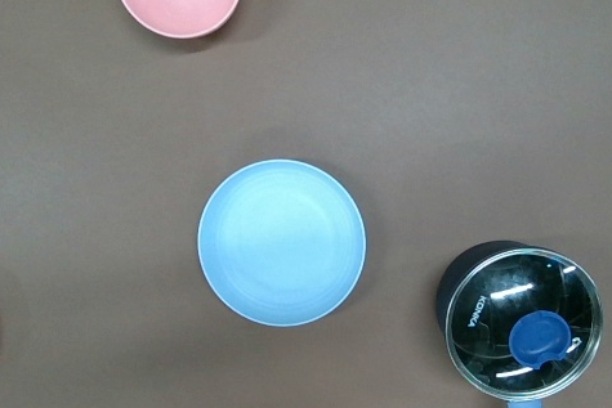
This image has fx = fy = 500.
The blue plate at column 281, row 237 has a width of 8 inches.
